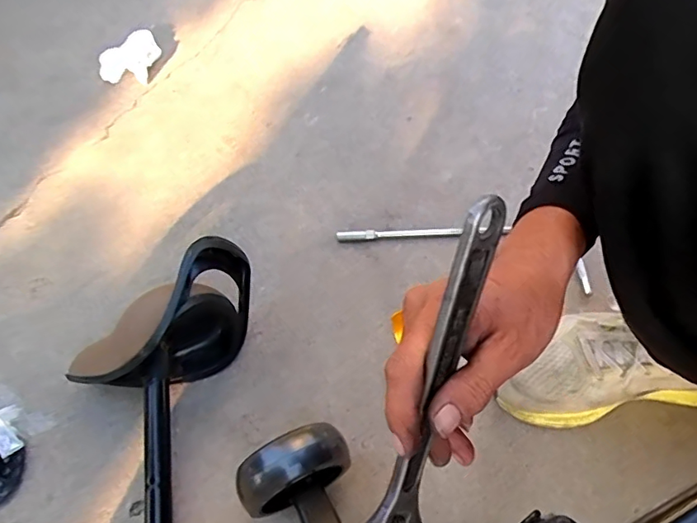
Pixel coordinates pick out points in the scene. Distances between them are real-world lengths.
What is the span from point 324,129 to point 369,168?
4.37 inches

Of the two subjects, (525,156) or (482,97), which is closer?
(525,156)

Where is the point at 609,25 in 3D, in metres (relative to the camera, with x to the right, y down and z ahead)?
(0.109, -0.098, 0.211)

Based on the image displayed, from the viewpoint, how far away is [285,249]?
2.119 feet

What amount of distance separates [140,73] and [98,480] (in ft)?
2.09

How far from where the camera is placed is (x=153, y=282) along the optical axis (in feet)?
2.07

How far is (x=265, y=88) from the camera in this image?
82.4cm

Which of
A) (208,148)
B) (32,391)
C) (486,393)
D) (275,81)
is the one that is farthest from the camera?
(275,81)

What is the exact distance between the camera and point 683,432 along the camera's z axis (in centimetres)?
50.6

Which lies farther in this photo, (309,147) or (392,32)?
(392,32)

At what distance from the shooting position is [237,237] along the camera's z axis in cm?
65.6

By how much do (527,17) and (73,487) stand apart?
942 millimetres

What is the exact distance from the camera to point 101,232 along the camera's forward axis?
2.180 feet

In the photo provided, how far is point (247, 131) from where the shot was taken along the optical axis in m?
0.77

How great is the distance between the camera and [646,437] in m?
0.51

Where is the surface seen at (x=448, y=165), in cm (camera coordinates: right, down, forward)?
(14.0, -13.5, 71.2)

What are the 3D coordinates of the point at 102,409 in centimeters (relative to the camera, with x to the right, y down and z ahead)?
(-26.4, 15.9, 54.4)

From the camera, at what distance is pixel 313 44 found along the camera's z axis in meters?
0.91

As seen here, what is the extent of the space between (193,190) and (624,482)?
0.61 m

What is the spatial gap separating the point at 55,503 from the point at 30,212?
14.96 inches

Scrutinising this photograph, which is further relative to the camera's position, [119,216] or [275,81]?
[275,81]

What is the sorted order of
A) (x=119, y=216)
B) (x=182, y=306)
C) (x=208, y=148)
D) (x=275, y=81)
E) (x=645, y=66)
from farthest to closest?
(x=275, y=81) > (x=208, y=148) > (x=119, y=216) > (x=182, y=306) > (x=645, y=66)

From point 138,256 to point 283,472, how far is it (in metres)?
0.36
